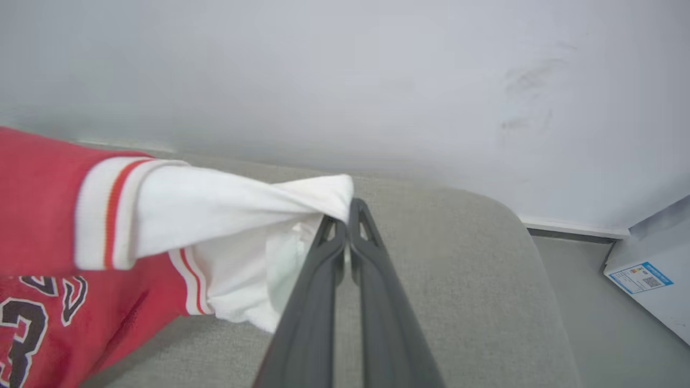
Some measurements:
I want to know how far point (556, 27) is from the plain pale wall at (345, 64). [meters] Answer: 0.310 meters
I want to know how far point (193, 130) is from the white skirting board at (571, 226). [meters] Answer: 0.966 meters
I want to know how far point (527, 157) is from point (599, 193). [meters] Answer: 0.220 meters
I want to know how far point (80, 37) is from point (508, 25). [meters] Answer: 0.682 meters
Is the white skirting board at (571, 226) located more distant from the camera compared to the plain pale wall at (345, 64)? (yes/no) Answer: yes
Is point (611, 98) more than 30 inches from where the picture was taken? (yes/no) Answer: no
